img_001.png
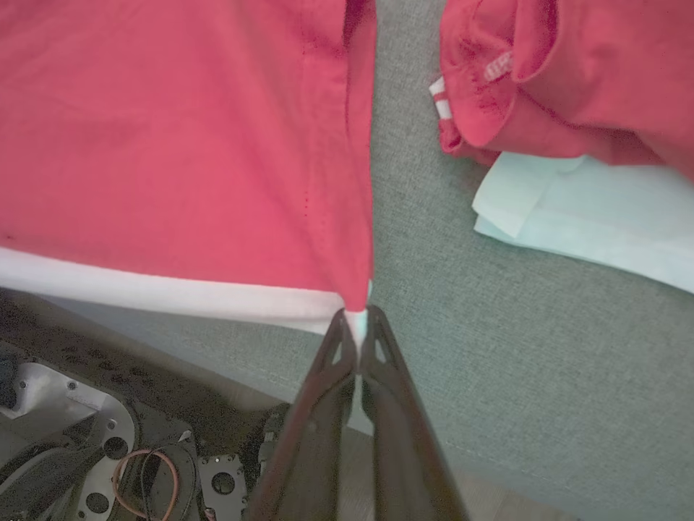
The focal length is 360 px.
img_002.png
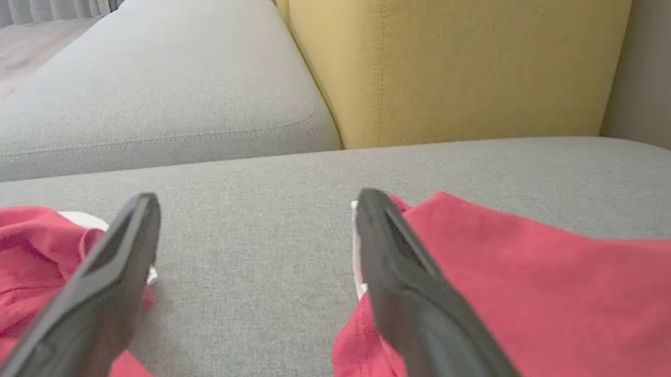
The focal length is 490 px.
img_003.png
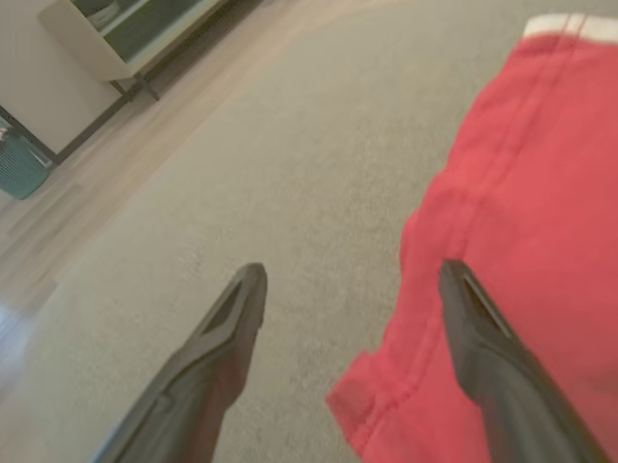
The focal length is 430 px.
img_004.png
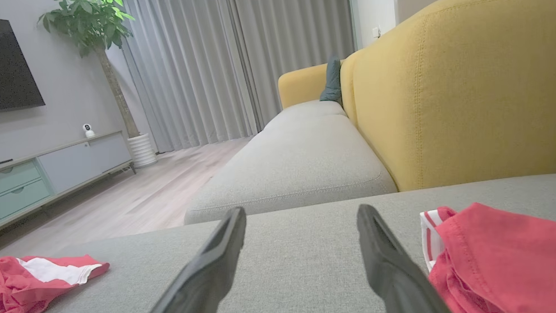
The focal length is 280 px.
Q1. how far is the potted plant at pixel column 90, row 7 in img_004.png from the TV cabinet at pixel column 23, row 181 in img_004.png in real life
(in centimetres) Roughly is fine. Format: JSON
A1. {"result_cm": 191}

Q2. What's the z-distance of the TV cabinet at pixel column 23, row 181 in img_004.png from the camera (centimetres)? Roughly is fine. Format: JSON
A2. {"result_cm": 205}

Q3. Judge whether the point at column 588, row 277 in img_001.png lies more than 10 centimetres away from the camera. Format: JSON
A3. {"result": true}

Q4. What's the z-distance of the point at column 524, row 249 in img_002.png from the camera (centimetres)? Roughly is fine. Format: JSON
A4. {"result_cm": 25}

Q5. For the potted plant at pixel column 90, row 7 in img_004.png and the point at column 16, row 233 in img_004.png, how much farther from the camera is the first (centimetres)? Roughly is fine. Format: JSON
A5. {"result_cm": 94}

